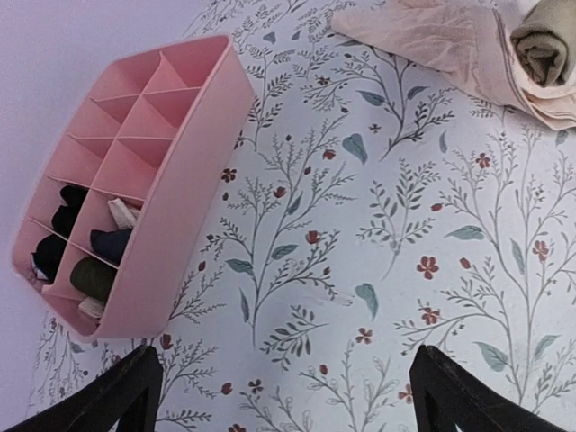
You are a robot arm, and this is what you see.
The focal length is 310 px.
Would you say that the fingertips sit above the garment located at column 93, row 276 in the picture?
no
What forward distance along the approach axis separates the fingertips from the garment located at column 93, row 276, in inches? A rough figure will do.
5
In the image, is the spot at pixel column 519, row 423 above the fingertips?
no
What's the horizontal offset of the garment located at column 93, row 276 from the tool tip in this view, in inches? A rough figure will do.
7 left
